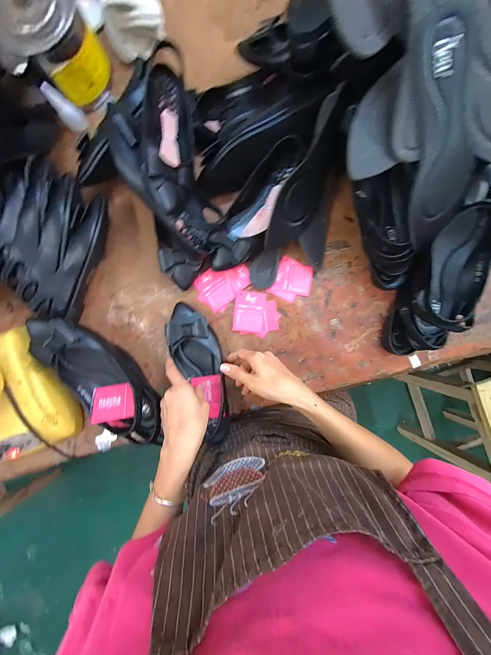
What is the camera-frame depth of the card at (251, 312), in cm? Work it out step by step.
Opposite edges: (248, 291), (248, 334)
Real size across the line of sight ~ 8.0 cm
Size in the image = 334 - 291 = 43 px
Focal length ~ 250 px
Distance from the camera = focal length * real size / size in the image = 250 * 8.0 / 43 = 46.5 cm
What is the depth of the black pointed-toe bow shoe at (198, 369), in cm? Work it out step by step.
Opposite edges: (175, 305), (227, 433)
Real size across the line of sight ~ 24.4 cm
Size in the image = sqrt((227 - 175)**2 + (433 - 305)**2) = 138 px
Distance from the camera = focal length * real size / size in the image = 250 * 24.4 / 138 = 44.2 cm
